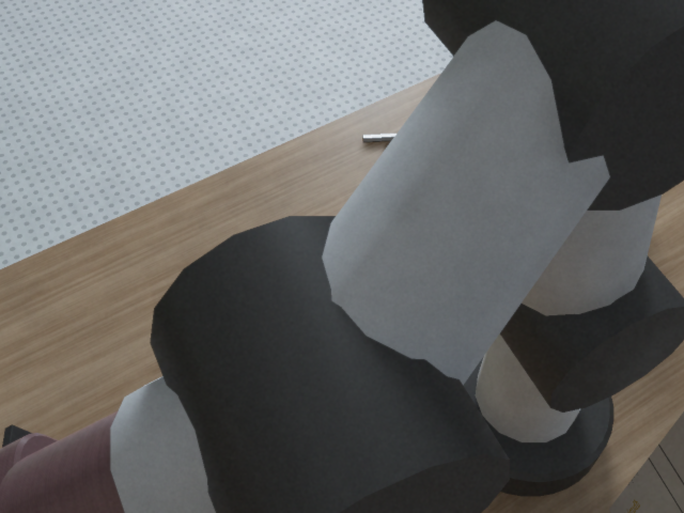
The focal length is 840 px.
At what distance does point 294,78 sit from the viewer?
2.184m

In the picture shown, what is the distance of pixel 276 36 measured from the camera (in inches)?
89.94

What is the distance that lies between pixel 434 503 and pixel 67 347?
0.461 meters

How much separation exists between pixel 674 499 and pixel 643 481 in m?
0.031

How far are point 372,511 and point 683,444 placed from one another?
297mm

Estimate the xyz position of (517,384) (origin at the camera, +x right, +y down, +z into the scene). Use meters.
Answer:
(0.112, 0.081, 0.535)

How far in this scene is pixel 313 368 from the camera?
10.40 inches

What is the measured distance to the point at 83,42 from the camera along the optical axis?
2253mm

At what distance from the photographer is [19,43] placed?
7.363ft

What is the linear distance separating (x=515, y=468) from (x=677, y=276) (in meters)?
0.257

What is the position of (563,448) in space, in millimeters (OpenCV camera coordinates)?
(155, 134, 584)

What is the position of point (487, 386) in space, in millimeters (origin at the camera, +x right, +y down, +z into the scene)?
(100, 89, 574)

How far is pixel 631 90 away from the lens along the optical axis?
0.269 metres

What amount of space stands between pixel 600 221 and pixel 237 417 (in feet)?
0.635

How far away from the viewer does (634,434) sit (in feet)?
2.067

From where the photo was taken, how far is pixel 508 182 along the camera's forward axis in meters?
0.280

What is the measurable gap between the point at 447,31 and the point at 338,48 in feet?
6.503

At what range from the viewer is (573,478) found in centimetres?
58.3
